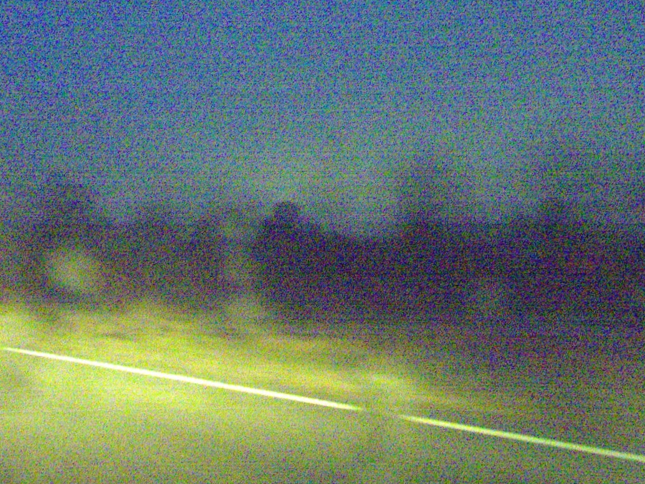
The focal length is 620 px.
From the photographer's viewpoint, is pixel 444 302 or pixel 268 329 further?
pixel 268 329

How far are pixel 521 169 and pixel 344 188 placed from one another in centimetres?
394

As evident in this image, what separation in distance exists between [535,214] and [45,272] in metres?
14.5

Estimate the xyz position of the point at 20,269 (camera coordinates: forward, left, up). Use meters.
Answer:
(20.04, 10.06, -0.90)

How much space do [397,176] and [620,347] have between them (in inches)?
227

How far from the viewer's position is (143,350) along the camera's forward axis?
433 inches

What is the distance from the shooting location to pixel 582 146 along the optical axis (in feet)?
40.4

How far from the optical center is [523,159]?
43.0ft

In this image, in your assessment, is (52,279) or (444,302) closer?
(444,302)

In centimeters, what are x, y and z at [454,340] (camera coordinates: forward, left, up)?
(1011, -210, -154)

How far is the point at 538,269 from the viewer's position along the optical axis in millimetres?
11066

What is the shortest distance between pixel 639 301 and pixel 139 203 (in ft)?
42.4

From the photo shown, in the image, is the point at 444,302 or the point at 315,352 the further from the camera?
the point at 444,302

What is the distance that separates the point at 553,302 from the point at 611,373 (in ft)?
9.73

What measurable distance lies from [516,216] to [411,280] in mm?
2501

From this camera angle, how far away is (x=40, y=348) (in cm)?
1145

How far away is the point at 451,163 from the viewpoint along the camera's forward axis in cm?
1314

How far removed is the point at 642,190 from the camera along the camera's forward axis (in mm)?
11255

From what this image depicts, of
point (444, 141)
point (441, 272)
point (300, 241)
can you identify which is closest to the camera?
point (441, 272)

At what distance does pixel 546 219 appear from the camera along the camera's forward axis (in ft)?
42.3

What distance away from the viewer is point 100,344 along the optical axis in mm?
11738

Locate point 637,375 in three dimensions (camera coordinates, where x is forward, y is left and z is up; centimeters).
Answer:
(793, -385, -160)

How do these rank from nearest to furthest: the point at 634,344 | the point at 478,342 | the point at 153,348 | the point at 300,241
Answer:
1. the point at 634,344
2. the point at 478,342
3. the point at 153,348
4. the point at 300,241
